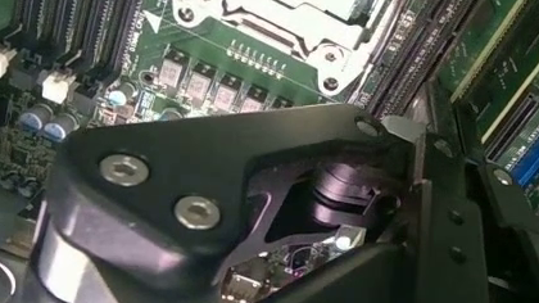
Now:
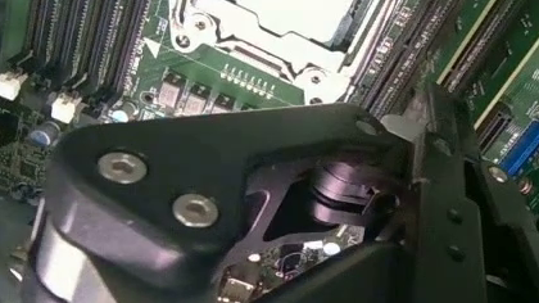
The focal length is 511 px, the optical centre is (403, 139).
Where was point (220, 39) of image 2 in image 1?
[226, 11]
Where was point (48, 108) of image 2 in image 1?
[38, 87]
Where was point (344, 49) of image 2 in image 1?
[362, 23]
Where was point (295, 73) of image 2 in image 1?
[308, 50]
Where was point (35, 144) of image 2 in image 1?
[26, 129]
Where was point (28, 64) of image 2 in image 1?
[17, 39]
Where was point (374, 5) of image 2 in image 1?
out of view
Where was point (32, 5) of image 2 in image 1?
out of view
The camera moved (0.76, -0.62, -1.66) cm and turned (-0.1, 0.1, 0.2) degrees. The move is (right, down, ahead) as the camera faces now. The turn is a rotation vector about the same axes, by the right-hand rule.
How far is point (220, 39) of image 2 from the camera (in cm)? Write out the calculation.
In image 1: (226, 11)
Lens distortion: small
With the camera's turn undone = (226, 11) rotated by (0.1, -0.1, -0.2) degrees = (224, 11)
Parallax in y = 11 − 39 = -28 px
Pixels from centre = 11 − 139 = -128 px
Depth = (focal length × move down − pixels from centre × move ahead) / parallax = (511 × (-0.62) − (-128) × (-1.66)) / (-28) = (-316.82 − 212.48) / (-28) = -529.3 / (-28) = 18.9 cm
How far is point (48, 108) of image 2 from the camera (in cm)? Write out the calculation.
In image 1: (38, 87)
Lens distortion: too large to triangulate
Estimated depth ≈ 19.3 cm
